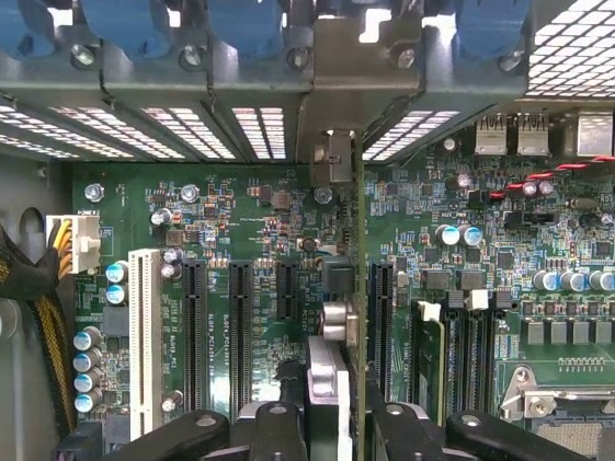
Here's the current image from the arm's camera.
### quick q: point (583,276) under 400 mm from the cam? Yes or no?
yes

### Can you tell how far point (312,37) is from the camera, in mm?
around 82 mm

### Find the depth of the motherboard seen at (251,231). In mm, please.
around 191 mm

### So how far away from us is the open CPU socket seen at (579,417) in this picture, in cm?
around 19.5 cm

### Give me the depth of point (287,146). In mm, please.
around 146 mm

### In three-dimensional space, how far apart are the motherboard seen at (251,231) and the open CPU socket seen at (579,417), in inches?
around 6.8 in

